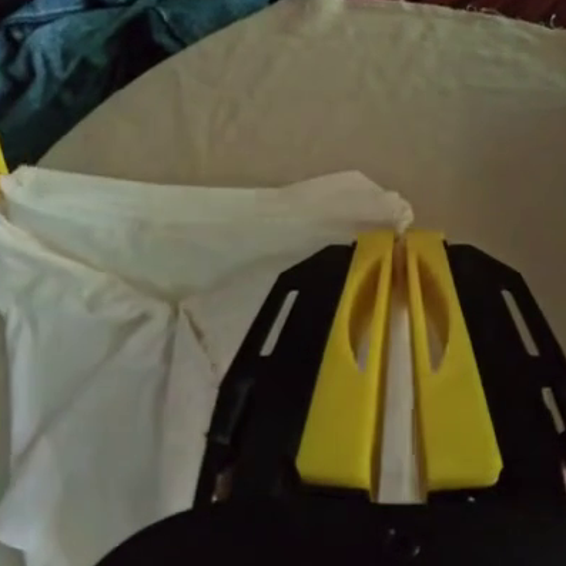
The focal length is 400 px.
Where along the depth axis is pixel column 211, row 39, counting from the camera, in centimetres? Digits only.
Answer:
36.1
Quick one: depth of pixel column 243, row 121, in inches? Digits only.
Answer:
13.2
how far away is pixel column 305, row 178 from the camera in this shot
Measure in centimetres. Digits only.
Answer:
31.3
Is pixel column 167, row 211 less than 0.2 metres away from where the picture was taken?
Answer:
Nope
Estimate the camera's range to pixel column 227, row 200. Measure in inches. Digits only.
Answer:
12.4
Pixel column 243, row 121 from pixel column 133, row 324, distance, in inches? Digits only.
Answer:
7.5
